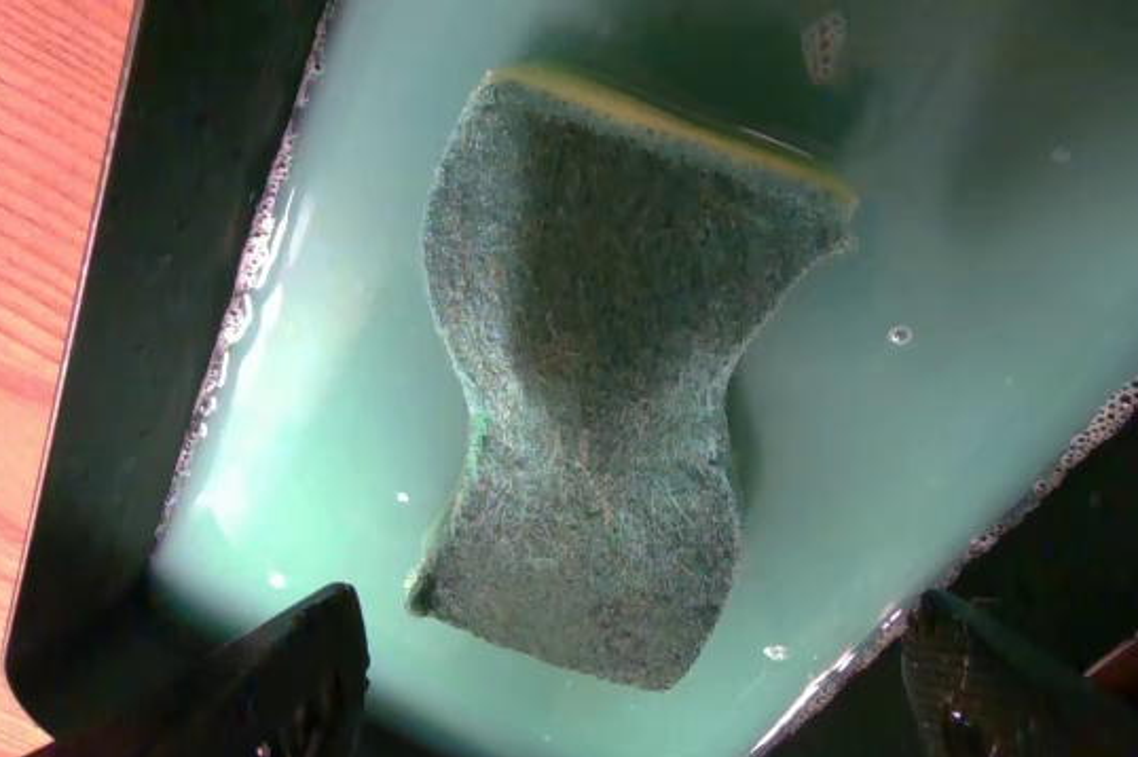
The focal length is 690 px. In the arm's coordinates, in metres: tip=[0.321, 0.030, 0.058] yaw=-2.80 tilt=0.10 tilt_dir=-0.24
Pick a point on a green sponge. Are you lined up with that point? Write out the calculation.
Green sponge: pixel (597, 381)
Where the gripper would land: (651, 444)
Offset right in the image: about -0.011 m
Offset up in the image: about 0.014 m
Image right, in the arm's axes = (cos(yaw), sin(yaw)) = (cos(-2.80), sin(-2.80)) = (-0.942, -0.335)
Image up, in the arm's axes = (-sin(yaw), cos(yaw)) = (0.335, -0.942)
Move = offset right * image right + offset up * image up = -0.011 * (-0.942, -0.335) + 0.014 * (0.335, -0.942) = (0.015, -0.010) m
New position = tip + move = (0.321, 0.030) + (0.015, -0.010) = (0.336, 0.020) m
Distance to move = sqrt(0.015^2 + (-0.010)^2) = 0.018 m
Lined up (within 0.02 m)? 0.018 < 0.02, so yes
